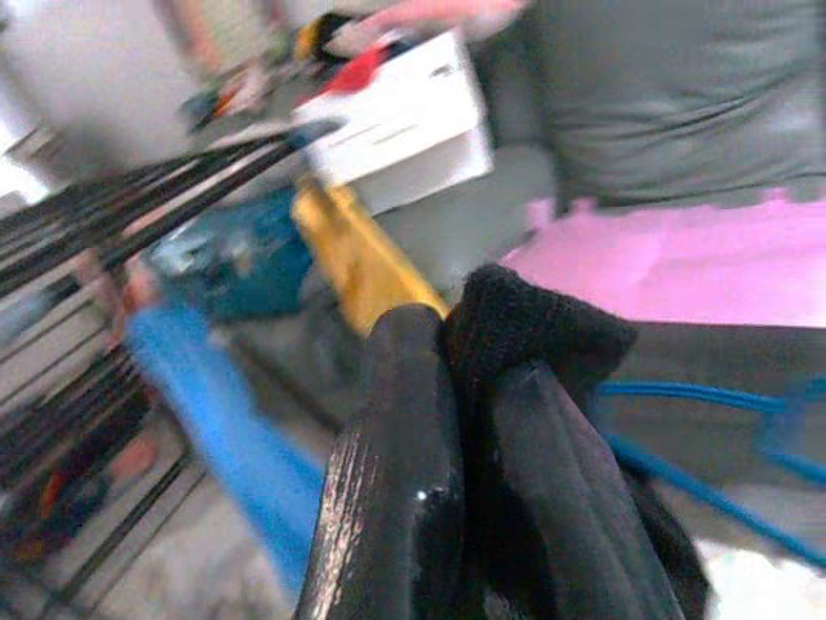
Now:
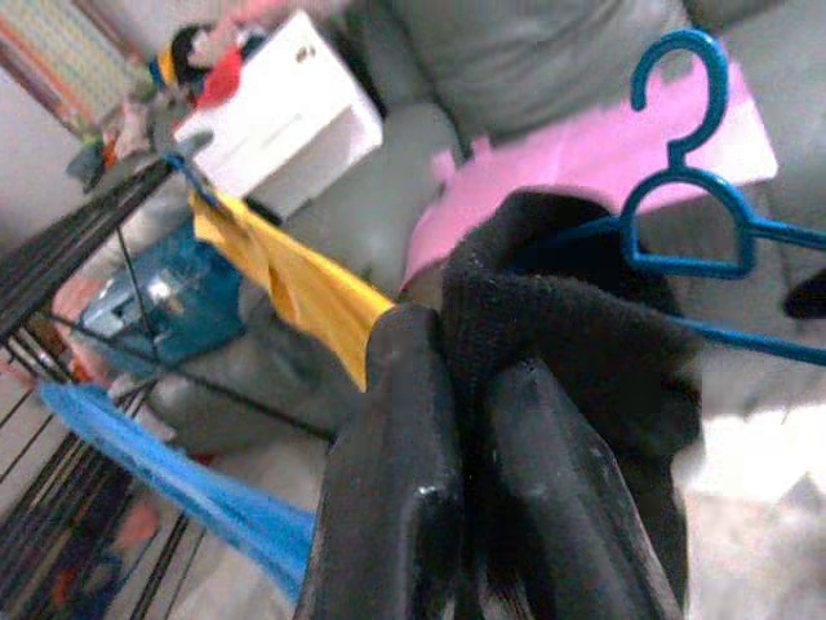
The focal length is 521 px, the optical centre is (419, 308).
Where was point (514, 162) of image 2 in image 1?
[613, 230]
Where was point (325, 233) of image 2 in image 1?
[410, 244]
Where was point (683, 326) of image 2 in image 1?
on the gripper
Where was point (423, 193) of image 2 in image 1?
[513, 232]
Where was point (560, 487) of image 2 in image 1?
on the gripper
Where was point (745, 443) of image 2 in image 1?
[769, 590]
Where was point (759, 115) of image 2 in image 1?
out of view
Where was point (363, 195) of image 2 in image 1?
[455, 219]
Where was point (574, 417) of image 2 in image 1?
on the gripper
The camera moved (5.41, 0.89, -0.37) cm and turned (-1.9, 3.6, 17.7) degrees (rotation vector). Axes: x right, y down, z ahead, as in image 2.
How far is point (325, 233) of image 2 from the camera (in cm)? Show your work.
In image 1: (410, 244)
Lens distortion: small
With the camera's turn undone = (410, 244) rotated by (1.9, -3.6, -17.7) degrees = (356, 237)
Shift in x = 356 - 325 = 31 px
Pixels from centre = 356 - 419 = -63 px
Depth = (focal length · move right - pixels from centre · move ahead) / shift = (521 · 5.41 - (-63) · (-0.37)) / 31 = (2818.61 - 23.31) / 31 = 2795.3 / 31 = 90.2 cm
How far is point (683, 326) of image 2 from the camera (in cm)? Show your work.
In image 1: it moves with the camera, so can't triangulate
Depth by eye ≈ 9.6 cm
